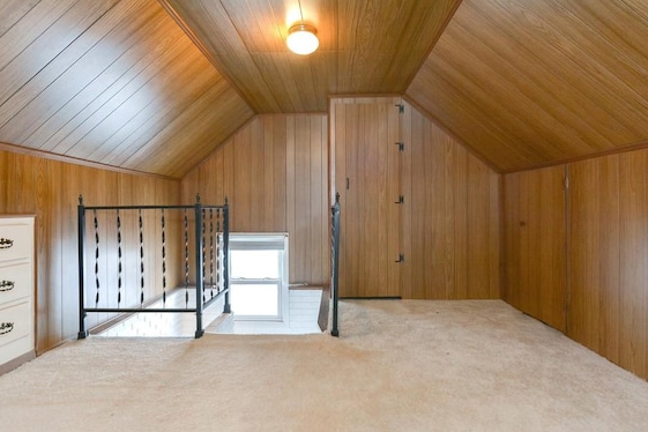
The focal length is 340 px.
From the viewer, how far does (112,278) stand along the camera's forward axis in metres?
2.80

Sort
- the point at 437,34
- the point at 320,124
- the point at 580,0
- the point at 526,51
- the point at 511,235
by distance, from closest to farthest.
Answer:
1. the point at 580,0
2. the point at 526,51
3. the point at 437,34
4. the point at 511,235
5. the point at 320,124

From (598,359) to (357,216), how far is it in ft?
6.72

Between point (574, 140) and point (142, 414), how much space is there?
9.21 ft

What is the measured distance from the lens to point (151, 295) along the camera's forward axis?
11.0ft

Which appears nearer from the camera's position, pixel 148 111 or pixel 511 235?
pixel 148 111

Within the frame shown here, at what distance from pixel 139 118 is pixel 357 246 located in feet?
7.19

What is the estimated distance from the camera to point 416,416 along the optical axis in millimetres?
1492

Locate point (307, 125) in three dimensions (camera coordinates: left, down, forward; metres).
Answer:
(0.20, -1.08, 3.99)

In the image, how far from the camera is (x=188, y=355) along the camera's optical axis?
6.71 feet

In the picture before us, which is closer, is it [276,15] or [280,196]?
[276,15]

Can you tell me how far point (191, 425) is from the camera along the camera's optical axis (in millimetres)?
1413

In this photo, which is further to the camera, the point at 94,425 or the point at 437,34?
the point at 437,34

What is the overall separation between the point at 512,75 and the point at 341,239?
1989mm

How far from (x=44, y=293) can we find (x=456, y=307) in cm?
313

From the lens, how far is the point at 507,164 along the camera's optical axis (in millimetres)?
3110

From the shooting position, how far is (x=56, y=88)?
176 centimetres

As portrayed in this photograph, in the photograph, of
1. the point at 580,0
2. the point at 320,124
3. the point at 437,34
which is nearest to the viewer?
the point at 580,0

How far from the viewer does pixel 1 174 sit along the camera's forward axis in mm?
1820

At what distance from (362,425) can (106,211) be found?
252 centimetres

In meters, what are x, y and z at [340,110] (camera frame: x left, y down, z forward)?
(-0.16, -1.07, 3.38)

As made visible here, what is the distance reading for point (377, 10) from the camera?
193 centimetres

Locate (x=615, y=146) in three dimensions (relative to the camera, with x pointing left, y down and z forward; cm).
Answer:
(-165, -40, 193)
